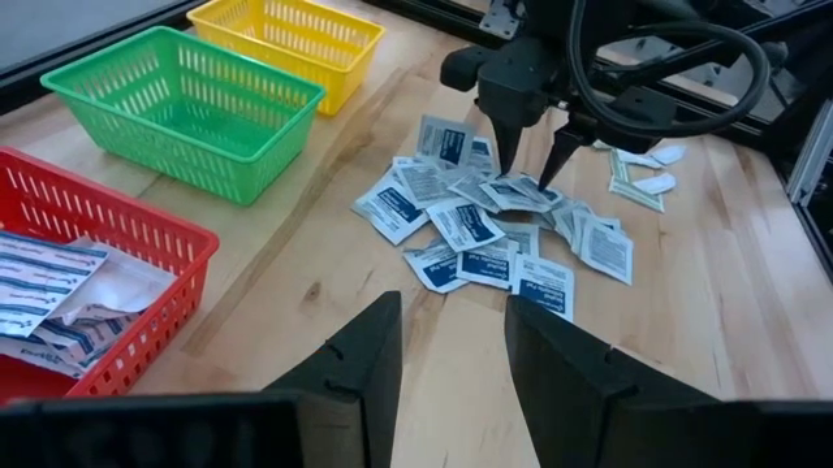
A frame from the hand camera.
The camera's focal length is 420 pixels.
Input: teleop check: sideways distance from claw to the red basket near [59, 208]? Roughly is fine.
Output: left: 22 cm
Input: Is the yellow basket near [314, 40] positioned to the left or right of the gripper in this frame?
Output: left
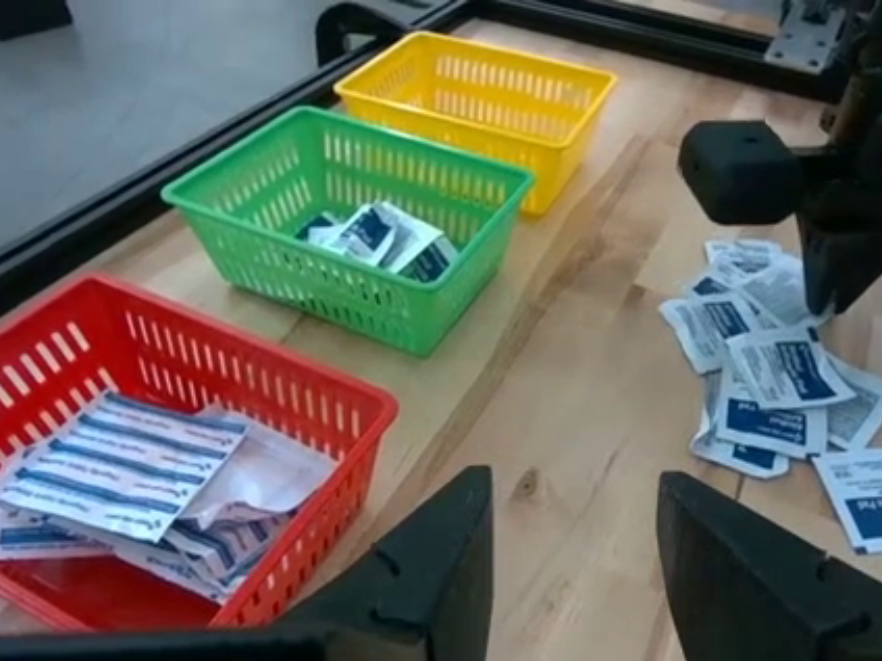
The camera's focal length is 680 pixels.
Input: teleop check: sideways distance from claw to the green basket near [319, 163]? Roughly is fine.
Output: left: 13 cm
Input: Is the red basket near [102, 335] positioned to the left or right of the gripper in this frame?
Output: left
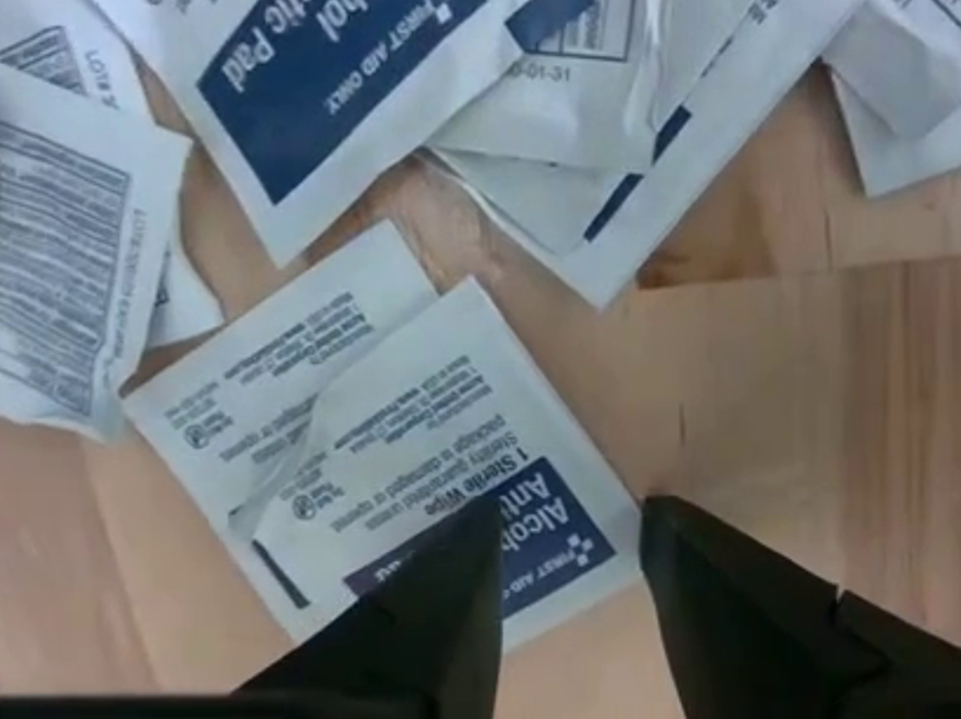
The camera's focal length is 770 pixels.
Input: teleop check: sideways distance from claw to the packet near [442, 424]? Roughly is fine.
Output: left: 2 cm
